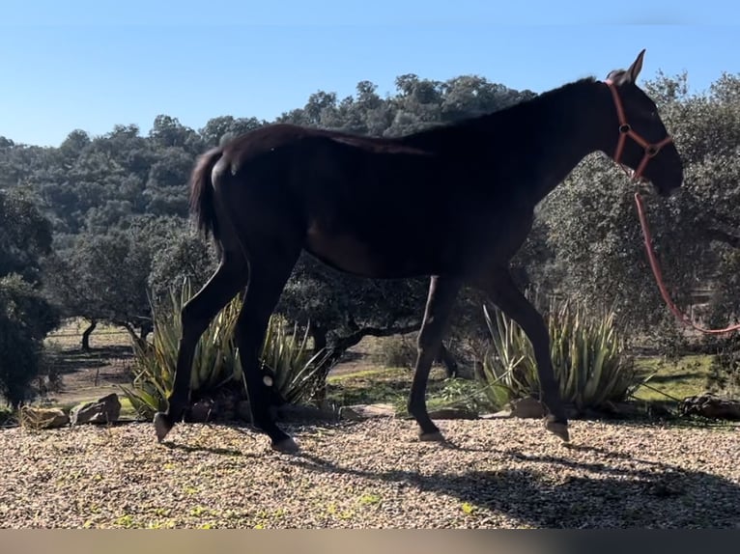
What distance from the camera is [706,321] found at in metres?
11.9

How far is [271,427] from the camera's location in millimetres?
5176

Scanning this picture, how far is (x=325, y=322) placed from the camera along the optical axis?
1716 cm

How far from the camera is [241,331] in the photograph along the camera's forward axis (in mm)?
5129

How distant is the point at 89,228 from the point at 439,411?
34462 mm

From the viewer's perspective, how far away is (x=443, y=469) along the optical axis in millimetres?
4750

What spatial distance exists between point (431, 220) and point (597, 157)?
25.2 ft

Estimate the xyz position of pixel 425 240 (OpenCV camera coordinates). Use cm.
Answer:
(37, -24, 494)

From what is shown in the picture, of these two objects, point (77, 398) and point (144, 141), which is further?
point (144, 141)

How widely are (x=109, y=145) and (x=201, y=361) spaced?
51871 millimetres

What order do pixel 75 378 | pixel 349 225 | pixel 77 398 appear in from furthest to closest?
1. pixel 75 378
2. pixel 77 398
3. pixel 349 225

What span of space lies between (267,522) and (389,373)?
18.8 m

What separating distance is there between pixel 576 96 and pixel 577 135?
0.28m

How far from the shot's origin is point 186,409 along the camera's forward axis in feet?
21.0

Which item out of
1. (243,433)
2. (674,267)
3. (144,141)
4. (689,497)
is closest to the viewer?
(689,497)

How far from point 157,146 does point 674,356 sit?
37.8m

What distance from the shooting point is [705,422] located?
267 inches

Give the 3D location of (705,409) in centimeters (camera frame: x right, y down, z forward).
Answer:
(322, 127, 704)

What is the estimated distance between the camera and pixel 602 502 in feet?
13.3

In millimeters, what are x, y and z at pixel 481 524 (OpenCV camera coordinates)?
(561, 1245, 3688)

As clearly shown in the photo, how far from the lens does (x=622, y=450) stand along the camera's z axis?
5.32 meters

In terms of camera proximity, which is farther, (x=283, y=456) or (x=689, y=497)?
(x=283, y=456)

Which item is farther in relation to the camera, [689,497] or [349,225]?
[349,225]
